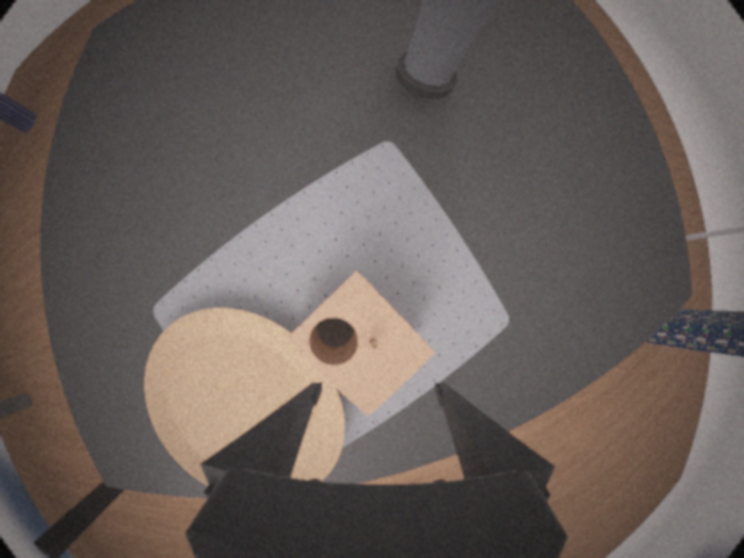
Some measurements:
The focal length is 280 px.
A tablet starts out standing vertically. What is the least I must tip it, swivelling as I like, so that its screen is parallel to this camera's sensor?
approx. 83°
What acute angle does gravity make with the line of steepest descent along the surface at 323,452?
approx. 63°
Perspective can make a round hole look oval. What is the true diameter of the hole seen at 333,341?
approx. 4.3cm
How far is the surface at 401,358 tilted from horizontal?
approx. 0°
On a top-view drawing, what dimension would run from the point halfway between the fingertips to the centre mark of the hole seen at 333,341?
approx. 3.3cm
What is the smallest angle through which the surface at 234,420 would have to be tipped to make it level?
approx. 0°
